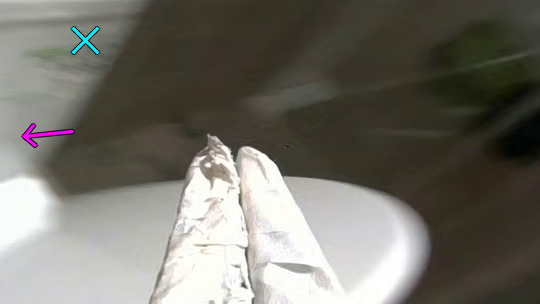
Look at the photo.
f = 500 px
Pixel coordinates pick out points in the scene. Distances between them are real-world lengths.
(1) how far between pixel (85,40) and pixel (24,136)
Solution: 15.4cm.
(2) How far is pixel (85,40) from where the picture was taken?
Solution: 47.9cm.
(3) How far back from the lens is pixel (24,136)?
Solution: 54.6cm.
